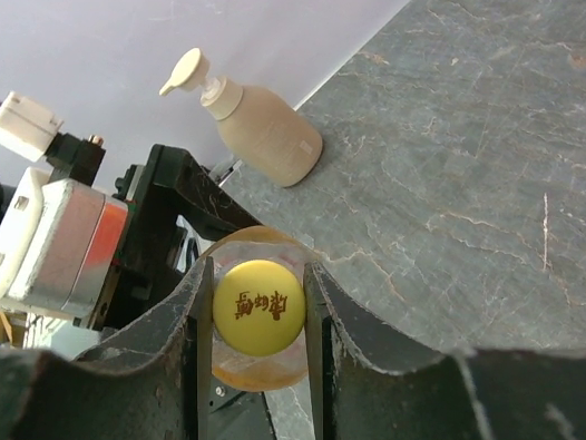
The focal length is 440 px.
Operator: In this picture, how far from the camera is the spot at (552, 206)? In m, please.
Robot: approx. 0.367 metres
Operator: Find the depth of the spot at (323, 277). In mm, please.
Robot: approx. 126 millimetres
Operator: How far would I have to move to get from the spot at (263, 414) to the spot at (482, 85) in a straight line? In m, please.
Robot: approx. 0.411 metres
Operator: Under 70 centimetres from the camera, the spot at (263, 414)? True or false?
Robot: true
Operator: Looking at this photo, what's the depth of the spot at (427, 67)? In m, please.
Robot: approx. 0.520 metres
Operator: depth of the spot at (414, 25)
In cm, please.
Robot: approx. 56.6 centimetres
